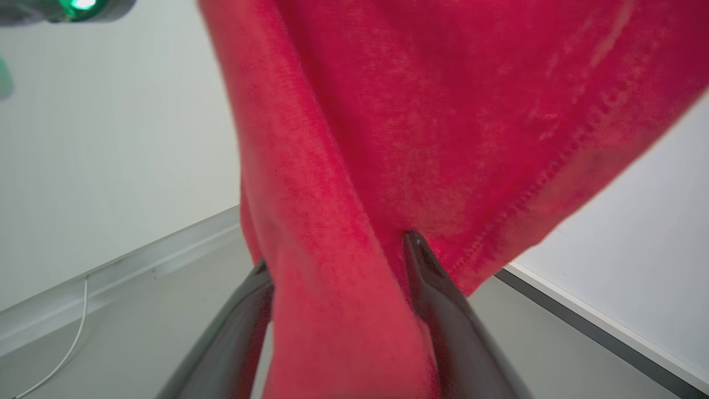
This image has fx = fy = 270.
Question: What's the camera's distance to point (111,295), in cm?
Answer: 55.1 centimeters.

Question: Is it point (639,195) or point (143,135) that's closer to the camera?
Answer: Point (639,195).

Question: Range to point (138,336), in cm?
Answer: 49.2 centimeters.

Question: Am I right that point (88,303) is closer to the camera than point (98,73), or not?
Answer: No.

